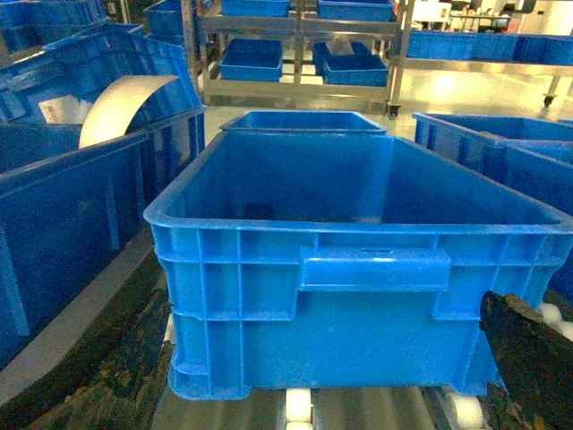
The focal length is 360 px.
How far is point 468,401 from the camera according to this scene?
1.026 feet

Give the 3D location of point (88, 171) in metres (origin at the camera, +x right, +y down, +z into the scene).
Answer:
(-0.253, -0.064, 0.440)

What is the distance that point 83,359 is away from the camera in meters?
0.071

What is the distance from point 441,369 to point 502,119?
970 mm

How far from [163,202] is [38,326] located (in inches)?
8.89

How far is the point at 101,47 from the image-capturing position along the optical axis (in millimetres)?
615

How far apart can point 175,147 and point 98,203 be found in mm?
360

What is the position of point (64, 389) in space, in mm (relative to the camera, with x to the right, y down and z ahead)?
(-40, 29, 63)

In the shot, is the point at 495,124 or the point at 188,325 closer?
the point at 188,325

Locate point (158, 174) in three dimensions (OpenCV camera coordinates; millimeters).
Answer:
(-265, -97, 703)

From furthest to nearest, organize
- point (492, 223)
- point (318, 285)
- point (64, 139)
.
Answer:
point (64, 139) > point (492, 223) > point (318, 285)

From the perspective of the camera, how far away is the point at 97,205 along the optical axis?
1.552ft

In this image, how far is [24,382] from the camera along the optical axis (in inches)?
11.52

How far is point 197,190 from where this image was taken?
367 millimetres

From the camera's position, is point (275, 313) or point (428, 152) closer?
point (275, 313)

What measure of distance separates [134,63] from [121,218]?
316mm

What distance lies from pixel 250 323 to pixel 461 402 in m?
0.198

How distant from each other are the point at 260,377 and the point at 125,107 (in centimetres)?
46.9

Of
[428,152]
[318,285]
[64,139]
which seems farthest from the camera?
[64,139]

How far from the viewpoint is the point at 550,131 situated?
0.952 meters

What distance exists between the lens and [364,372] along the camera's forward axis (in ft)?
0.996

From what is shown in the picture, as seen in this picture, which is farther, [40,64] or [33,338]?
[40,64]

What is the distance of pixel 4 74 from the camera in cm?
62.3
